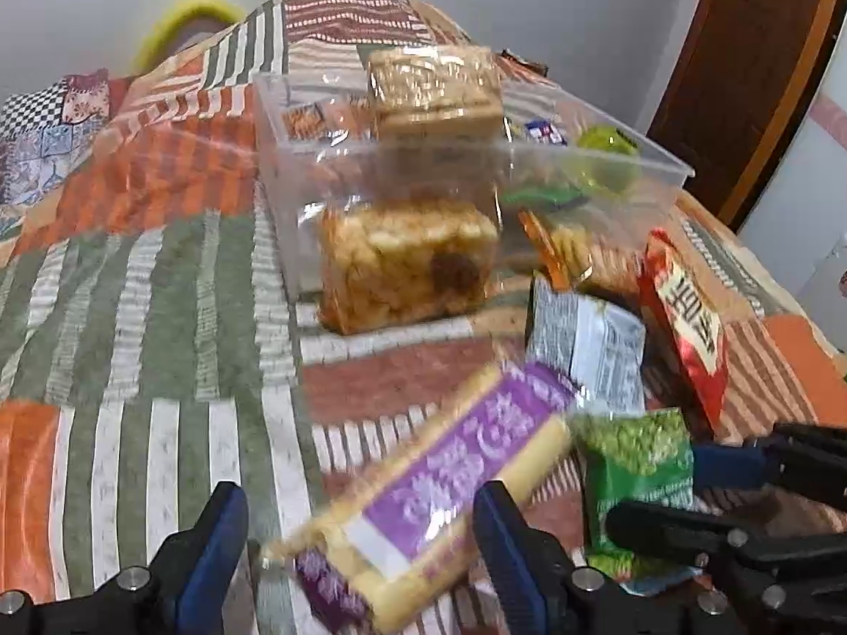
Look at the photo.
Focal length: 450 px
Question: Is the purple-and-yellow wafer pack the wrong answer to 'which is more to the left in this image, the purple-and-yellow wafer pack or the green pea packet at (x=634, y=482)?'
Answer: no

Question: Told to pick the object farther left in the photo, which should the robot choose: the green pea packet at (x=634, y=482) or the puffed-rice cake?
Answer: the puffed-rice cake

